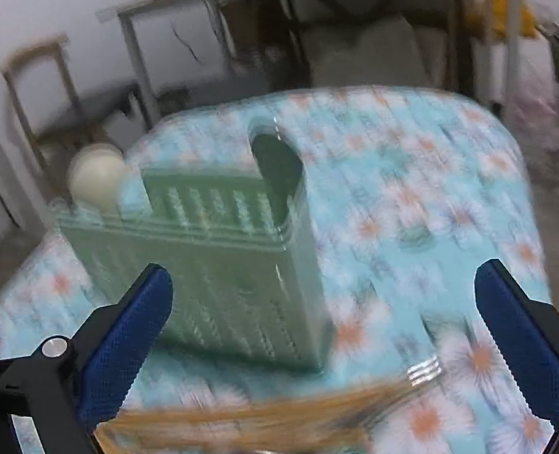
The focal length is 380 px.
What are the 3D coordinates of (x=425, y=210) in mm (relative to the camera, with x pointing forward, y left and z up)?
(351, -142, 13)

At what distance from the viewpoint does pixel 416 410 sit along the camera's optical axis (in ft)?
0.72

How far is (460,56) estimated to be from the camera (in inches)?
52.21

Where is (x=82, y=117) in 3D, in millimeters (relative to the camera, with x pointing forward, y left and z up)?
(1144, 696, 345)

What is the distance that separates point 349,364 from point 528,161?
1211 millimetres

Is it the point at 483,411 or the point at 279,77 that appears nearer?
the point at 483,411

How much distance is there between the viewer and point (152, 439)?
0.24 metres

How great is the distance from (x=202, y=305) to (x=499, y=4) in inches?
68.03

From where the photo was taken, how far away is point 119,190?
0.954 feet

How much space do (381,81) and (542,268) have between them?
1148 millimetres

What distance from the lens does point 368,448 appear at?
210mm

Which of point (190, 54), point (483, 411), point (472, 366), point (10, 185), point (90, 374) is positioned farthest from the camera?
point (190, 54)

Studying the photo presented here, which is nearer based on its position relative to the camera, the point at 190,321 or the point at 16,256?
the point at 190,321

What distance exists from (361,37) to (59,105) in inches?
49.75

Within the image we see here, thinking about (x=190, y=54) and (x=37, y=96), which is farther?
(x=190, y=54)

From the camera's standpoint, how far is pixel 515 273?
271 millimetres

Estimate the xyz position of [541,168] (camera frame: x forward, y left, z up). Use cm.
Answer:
(105.9, -89.5, 17.1)

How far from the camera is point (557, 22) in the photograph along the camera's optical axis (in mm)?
1225

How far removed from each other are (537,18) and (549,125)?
670 mm

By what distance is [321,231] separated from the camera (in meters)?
0.37

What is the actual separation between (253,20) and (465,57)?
0.96 metres

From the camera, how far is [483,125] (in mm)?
451

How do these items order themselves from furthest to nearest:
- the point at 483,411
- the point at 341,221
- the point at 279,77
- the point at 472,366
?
the point at 279,77 → the point at 341,221 → the point at 472,366 → the point at 483,411
